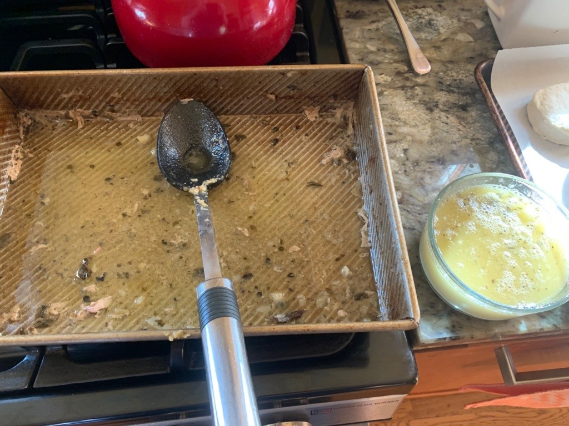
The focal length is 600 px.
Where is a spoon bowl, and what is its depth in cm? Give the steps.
Position in the image: (193, 147)
Edges: (183, 100), (200, 184)
Size in the image = sqrt((200 - 183)^2 + (184 - 100)^2) = 86 px
Actual size: about 8.3 cm
Depth = focal length * actual size / size in the image = 600 * 8.3 / 86 = 57.9 cm
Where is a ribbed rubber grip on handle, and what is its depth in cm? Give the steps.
Position in the image: (217, 305)
Edges: (197, 311), (236, 299)
Size in the image = sqrt((236 - 197)^2 + (311 - 299)^2) = 41 px
Actual size: about 3.1 cm
Depth = focal length * actual size / size in the image = 600 * 3.1 / 41 = 45.4 cm
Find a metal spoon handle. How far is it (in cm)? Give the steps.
Position in the image: (207, 236)
Edges: (200, 192), (213, 277)
Size in the image = sqrt((213 - 200)^2 + (277 - 192)^2) = 86 px
Actual size: about 7.5 cm
Depth = focal length * actual size / size in the image = 600 * 7.5 / 86 = 52.3 cm
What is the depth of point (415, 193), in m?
0.562
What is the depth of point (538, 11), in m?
0.609
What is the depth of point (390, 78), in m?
0.640
